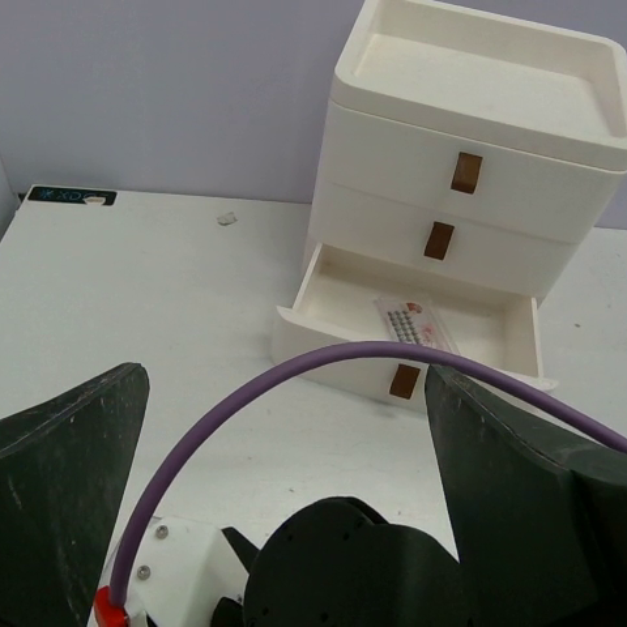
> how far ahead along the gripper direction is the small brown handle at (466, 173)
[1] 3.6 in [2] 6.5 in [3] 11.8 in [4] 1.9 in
[3]
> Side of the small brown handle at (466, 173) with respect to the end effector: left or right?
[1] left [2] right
[2]
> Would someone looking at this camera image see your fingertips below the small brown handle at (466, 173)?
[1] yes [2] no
[1]
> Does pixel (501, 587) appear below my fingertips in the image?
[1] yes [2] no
[1]
